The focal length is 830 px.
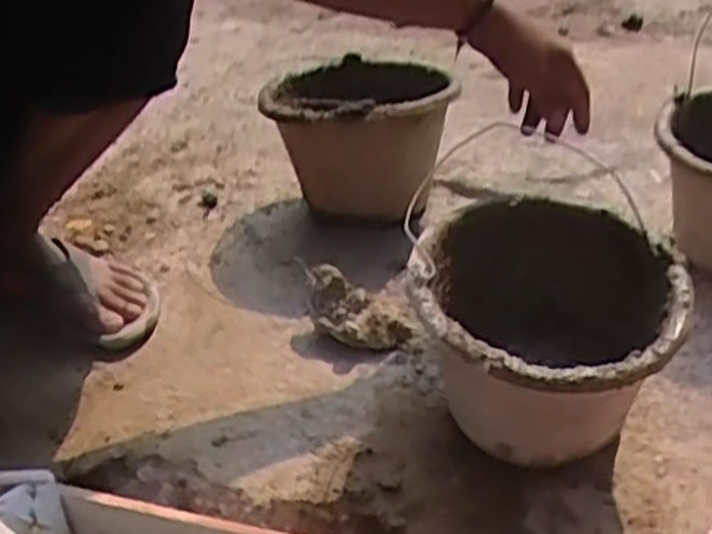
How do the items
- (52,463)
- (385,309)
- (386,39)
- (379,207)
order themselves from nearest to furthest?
(52,463) → (385,309) → (379,207) → (386,39)

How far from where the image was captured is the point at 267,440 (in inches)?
29.70

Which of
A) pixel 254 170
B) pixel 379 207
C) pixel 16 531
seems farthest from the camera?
pixel 254 170

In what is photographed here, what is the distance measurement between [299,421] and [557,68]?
16.02 inches

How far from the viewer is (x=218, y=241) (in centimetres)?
102.6

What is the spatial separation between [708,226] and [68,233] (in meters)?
0.774

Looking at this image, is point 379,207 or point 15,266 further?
point 379,207

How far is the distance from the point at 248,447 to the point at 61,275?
306 millimetres

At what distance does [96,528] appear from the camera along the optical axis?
706mm

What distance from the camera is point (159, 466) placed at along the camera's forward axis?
757 mm

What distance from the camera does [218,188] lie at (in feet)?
3.710

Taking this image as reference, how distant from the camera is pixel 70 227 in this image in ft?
3.493

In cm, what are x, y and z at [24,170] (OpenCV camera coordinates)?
(-33.5, -9.8, 84.5)

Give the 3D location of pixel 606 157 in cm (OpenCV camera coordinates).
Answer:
(34.1, -15.0, 112.0)

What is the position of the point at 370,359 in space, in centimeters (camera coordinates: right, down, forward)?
(1.5, 9.3, 83.7)

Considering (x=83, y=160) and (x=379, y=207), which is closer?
(x=83, y=160)

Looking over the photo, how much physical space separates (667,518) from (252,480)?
34.3cm

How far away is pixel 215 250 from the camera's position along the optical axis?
1.012m

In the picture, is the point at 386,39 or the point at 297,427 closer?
the point at 297,427

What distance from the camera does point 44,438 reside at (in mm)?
775

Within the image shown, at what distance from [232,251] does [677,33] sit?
944 millimetres

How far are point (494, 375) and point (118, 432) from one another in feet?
1.239

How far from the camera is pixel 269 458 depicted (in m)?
0.739
